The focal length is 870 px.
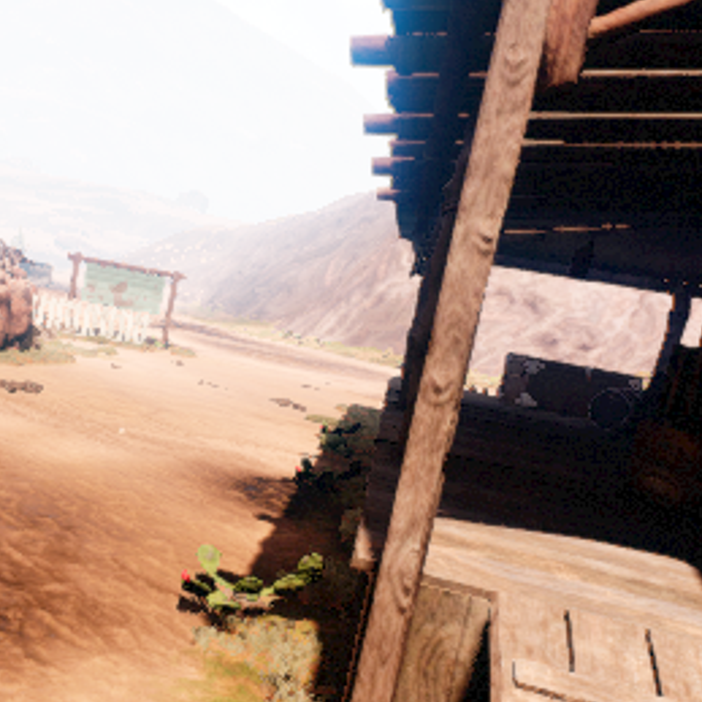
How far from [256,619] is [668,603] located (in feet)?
7.18

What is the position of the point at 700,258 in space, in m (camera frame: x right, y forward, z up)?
(5.38, 15.80, 1.46)

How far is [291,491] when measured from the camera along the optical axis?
929cm

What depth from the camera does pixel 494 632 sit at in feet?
11.3

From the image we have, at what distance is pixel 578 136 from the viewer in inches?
295

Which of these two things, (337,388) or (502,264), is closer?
(502,264)

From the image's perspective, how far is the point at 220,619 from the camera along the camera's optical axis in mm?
4973

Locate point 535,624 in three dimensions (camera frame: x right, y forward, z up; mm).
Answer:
(653, 3496, -1041)

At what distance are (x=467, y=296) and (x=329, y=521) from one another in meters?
5.18

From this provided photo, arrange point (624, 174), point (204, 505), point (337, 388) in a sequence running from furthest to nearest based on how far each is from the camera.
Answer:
point (337, 388) → point (624, 174) → point (204, 505)

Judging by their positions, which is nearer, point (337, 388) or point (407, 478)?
point (407, 478)

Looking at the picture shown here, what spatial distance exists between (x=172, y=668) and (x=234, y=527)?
3007 mm

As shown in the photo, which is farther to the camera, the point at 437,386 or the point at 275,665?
the point at 275,665

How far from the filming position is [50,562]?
5.34 meters

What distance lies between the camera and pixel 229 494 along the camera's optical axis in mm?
8518

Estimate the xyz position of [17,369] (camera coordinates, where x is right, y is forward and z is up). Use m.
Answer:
(-5.77, 14.12, -0.32)

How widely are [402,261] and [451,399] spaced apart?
5306 cm

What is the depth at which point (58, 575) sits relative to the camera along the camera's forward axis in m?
5.17

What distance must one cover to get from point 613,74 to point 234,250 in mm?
72222

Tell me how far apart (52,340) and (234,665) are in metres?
17.5

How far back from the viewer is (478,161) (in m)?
3.41

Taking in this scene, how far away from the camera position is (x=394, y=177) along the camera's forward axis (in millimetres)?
10316

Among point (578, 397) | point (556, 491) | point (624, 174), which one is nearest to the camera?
point (556, 491)
